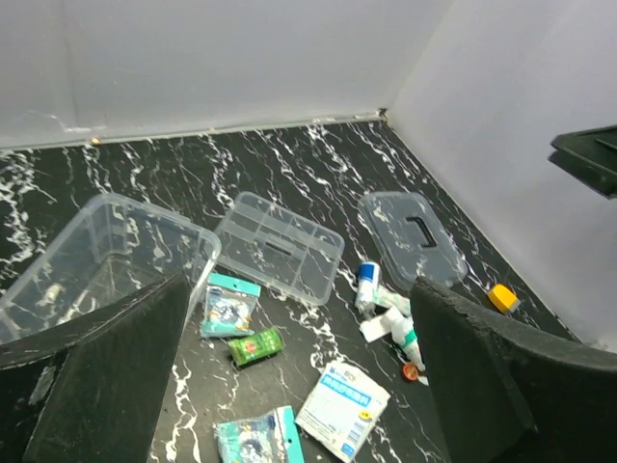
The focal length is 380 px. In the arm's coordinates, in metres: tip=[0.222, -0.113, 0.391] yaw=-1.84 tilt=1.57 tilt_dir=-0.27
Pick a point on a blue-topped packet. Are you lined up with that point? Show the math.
Blue-topped packet: pixel (232, 298)
Going straight down, the gripper lands at: (187, 453)
Gap right in the picture ≈ 0.024 m
Gap up in the picture ≈ 0.199 m
Picture right, in the arm's axes = (cos(yaw), sin(yaw)) = (cos(-1.84), sin(-1.84)) = (-0.266, -0.964)
Picture up, in the arm's axes = (-sin(yaw), cos(yaw)) = (0.964, -0.266)
Move = gap right · picture right + gap up · picture up = 0.024 · (-0.266, -0.964) + 0.199 · (0.964, -0.266) = (0.185, -0.076) m
New position = tip + move = (0.222, -0.113) + (0.185, -0.076) = (0.407, -0.189) m
Distance to move = √(0.185² + (-0.076)²) = 0.200 m
Lined up (within 0.02 m)? 0.200 ≥ 0.02, so no
